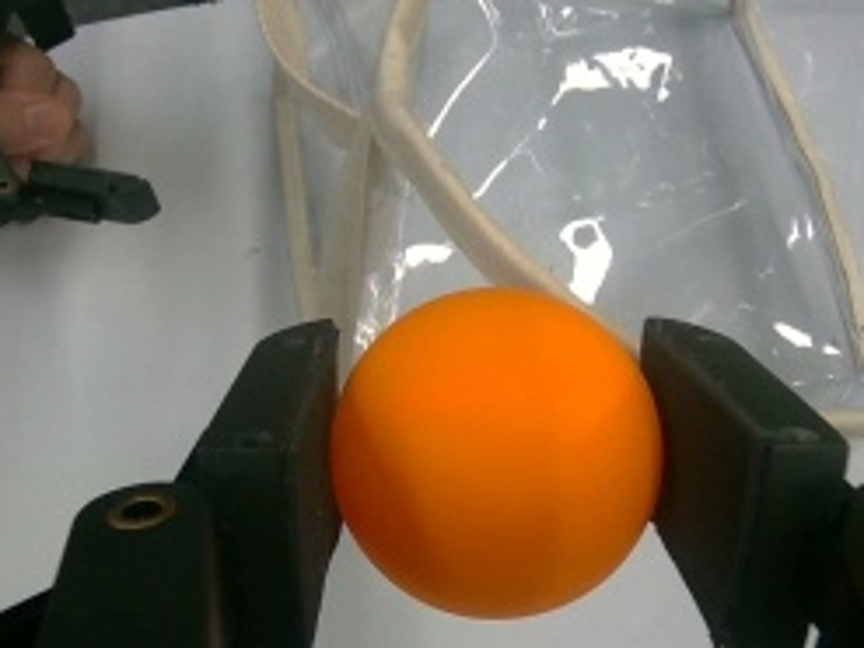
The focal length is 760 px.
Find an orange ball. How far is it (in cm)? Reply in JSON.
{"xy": [494, 446], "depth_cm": 8.8}
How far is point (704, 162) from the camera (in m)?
0.359
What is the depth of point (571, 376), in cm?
9.2
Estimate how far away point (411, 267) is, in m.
0.354
